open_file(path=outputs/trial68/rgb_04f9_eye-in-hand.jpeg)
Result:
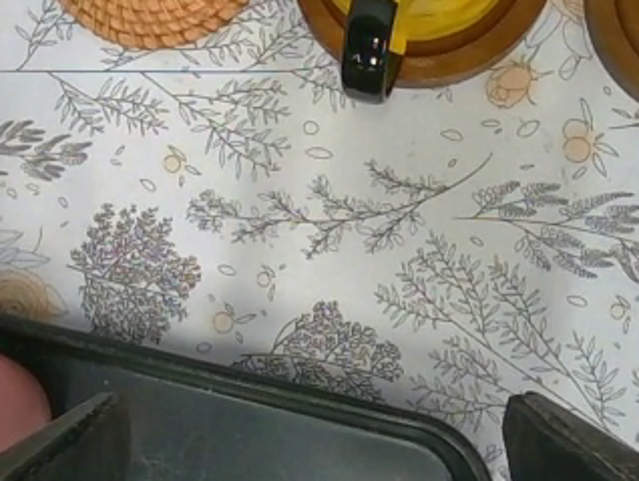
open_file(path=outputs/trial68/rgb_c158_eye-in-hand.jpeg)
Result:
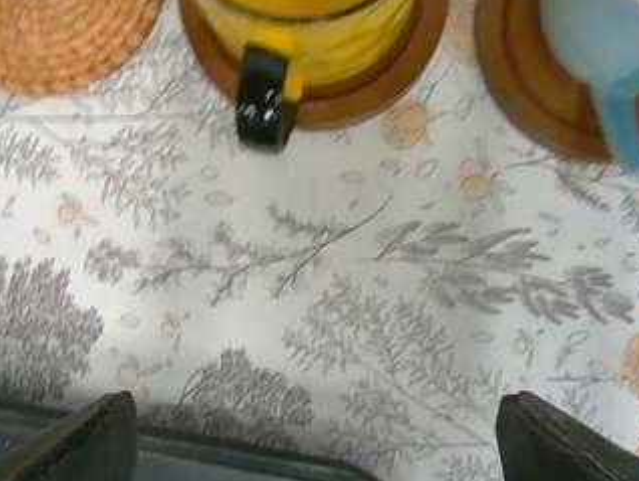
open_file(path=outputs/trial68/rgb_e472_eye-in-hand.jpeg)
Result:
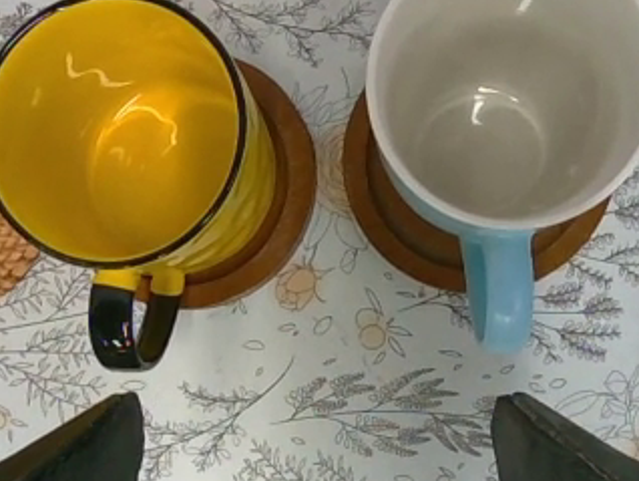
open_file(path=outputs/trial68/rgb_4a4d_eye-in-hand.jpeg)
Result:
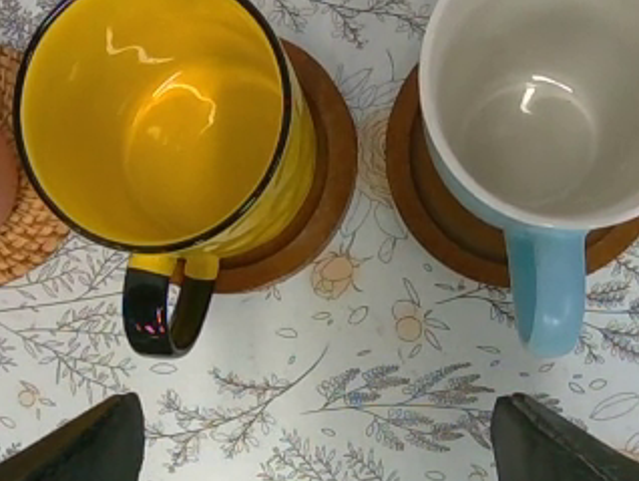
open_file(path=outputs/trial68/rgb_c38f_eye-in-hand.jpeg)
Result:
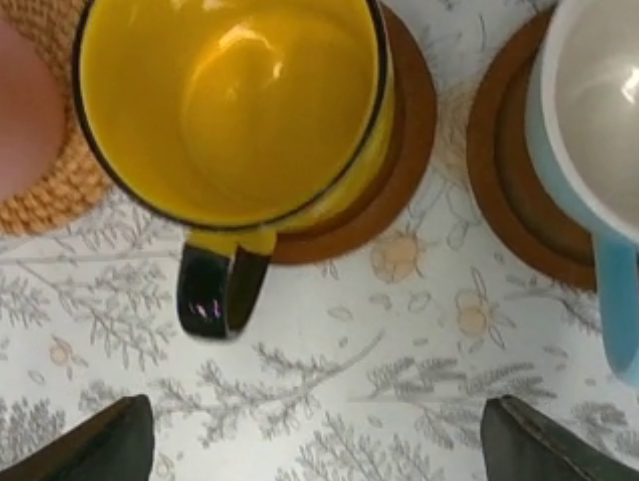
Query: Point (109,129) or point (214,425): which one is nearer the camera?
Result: Point (109,129)
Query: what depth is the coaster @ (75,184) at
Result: 32.3cm
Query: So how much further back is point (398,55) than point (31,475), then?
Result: 19.5cm
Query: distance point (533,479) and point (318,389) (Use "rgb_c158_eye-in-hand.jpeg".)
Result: 20.0cm
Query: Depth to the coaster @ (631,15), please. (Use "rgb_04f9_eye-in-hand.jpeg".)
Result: 31.4cm
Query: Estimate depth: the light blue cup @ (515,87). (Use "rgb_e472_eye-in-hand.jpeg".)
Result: 31.0cm
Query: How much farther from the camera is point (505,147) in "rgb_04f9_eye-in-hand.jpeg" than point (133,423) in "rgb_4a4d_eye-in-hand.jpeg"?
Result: 18.3cm
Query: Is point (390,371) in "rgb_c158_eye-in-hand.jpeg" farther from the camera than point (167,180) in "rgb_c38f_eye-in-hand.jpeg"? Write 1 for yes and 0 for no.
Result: 1
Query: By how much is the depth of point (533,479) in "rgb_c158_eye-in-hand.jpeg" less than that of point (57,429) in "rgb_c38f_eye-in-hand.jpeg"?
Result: 19.7cm
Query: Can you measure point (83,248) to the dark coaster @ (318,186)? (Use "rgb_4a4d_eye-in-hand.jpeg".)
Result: 10.7cm
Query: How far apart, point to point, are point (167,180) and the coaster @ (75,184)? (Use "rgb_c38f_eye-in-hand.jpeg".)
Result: 8.5cm
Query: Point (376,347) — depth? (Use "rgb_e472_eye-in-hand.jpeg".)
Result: 32.8cm
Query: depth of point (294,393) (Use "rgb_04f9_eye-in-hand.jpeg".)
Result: 30.9cm
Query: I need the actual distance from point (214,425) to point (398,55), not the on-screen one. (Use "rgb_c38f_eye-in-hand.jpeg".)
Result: 16.1cm
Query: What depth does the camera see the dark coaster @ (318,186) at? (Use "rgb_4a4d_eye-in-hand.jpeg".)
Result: 31.7cm
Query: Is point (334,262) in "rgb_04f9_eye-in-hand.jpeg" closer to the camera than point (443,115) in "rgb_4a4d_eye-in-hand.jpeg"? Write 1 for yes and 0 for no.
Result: 0
